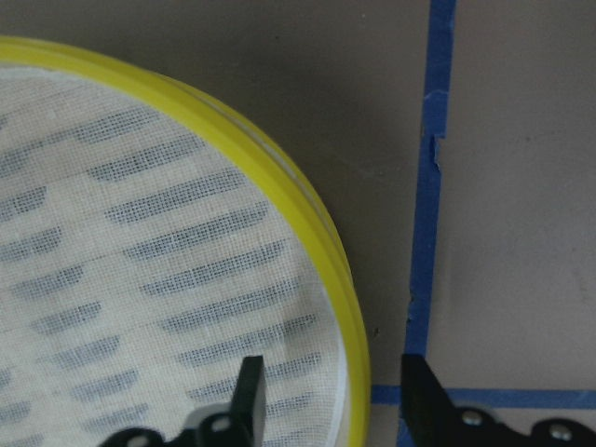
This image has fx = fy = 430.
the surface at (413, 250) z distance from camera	18 cm
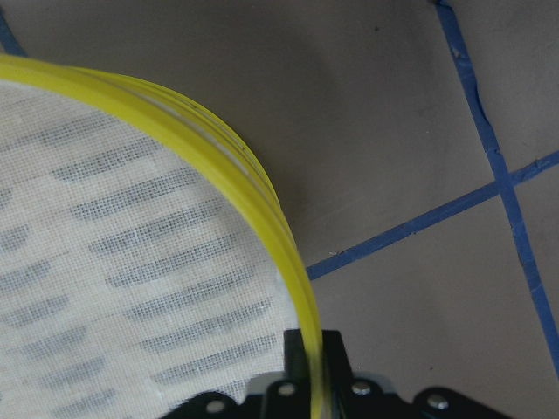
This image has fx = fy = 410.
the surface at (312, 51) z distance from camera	24 cm
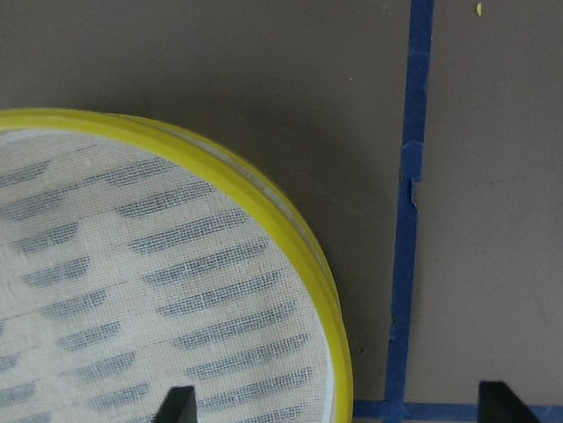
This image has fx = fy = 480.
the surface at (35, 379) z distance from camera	22 cm
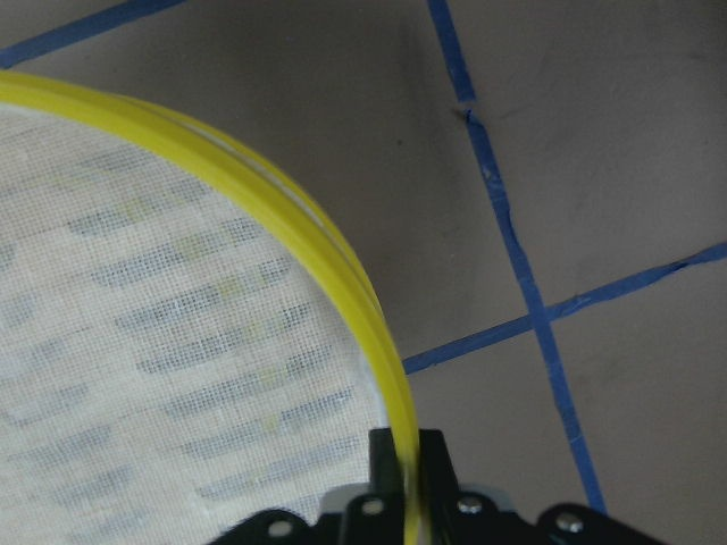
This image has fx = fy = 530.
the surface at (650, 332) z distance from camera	32 cm
